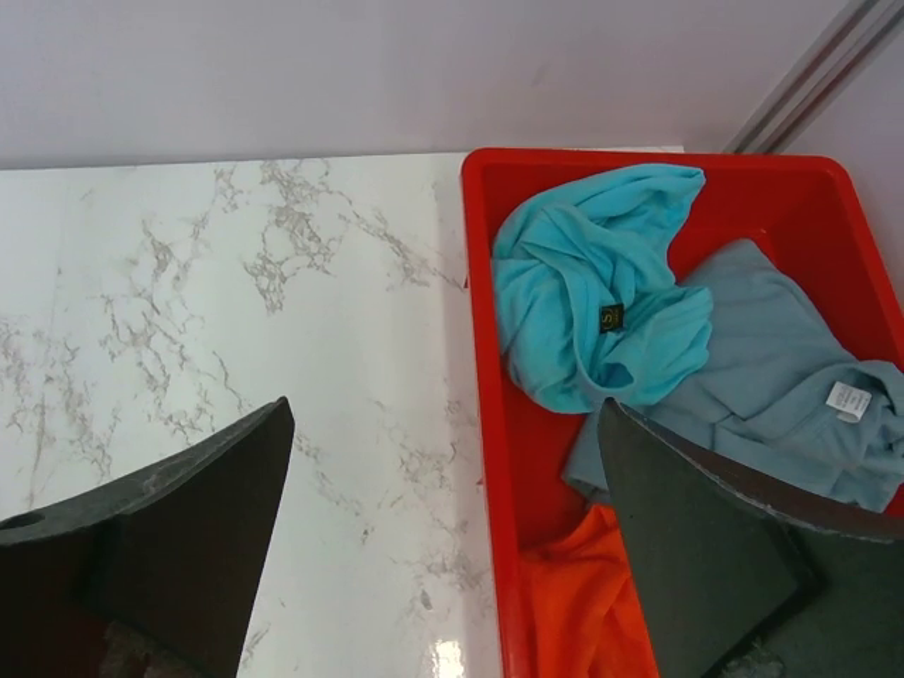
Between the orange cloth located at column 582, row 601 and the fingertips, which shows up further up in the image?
In the image, the fingertips appear further up.

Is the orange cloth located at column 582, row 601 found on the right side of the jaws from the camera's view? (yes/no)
Yes

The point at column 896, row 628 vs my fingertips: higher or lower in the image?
In the image, the point at column 896, row 628 appears lower than the fingertips.

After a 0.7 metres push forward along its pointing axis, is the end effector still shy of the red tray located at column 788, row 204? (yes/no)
No

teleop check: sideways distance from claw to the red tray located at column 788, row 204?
My estimate is 0.272 metres to the right.

